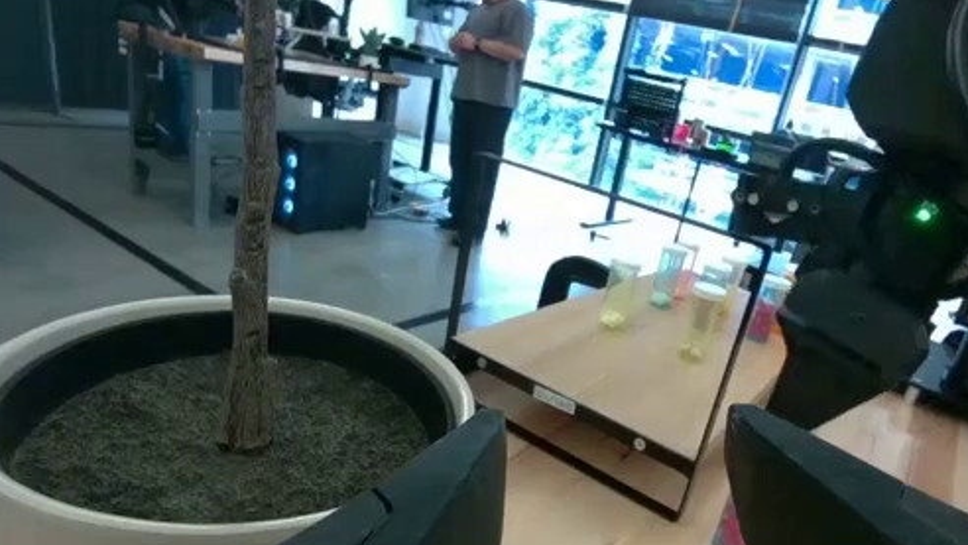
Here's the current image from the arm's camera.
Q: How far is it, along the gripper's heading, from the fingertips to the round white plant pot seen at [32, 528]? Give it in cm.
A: In the pointing direction, the distance still to close between the jaws and the round white plant pot seen at [32, 528] is 1.1 centimetres.
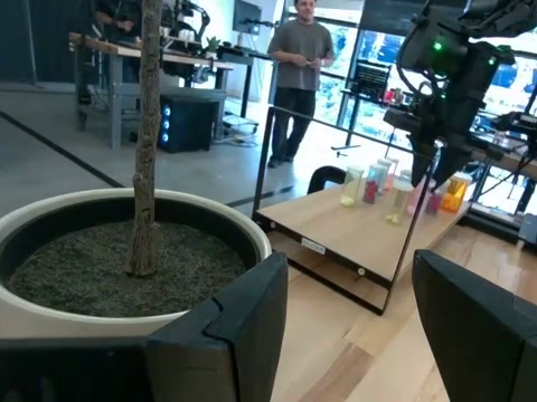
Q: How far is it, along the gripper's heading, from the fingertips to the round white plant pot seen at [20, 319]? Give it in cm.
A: In the pointing direction, the distance still to close between the jaws and the round white plant pot seen at [20, 319] is 1.1 centimetres.
